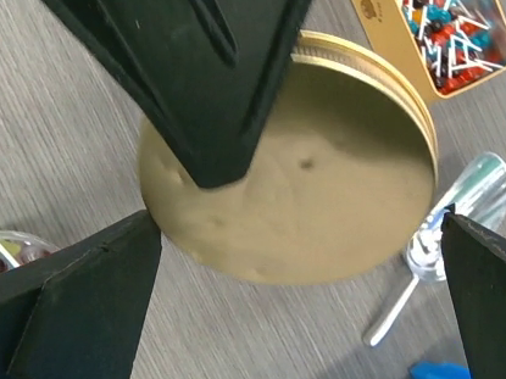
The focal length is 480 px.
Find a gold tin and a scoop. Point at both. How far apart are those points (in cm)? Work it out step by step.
Gold tin: at (335, 193), depth ≈ 12.8 cm
Scoop: at (479, 195), depth ≈ 37.3 cm
Offset across the image ≈ 12.7 cm
Depth offset = 37.3 - 12.8 = 24.5 cm
Total distance = √(offset across the image² + depth offset²) = √(12.7² + 24.5²) = 27.6 cm
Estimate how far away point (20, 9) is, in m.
0.302
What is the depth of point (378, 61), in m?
0.115
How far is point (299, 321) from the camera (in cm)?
35.5
